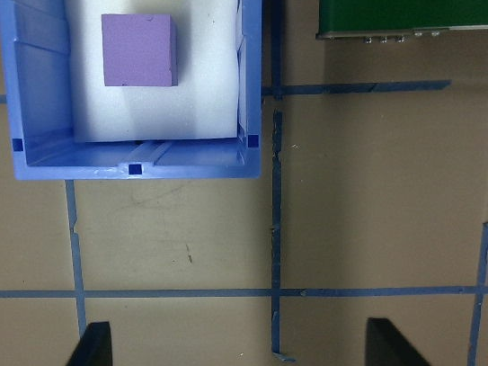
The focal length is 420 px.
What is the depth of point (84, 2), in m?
0.415
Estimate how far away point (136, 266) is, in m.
0.506
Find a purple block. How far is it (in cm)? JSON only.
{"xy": [139, 42], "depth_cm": 36.2}
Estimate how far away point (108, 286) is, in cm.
51.4
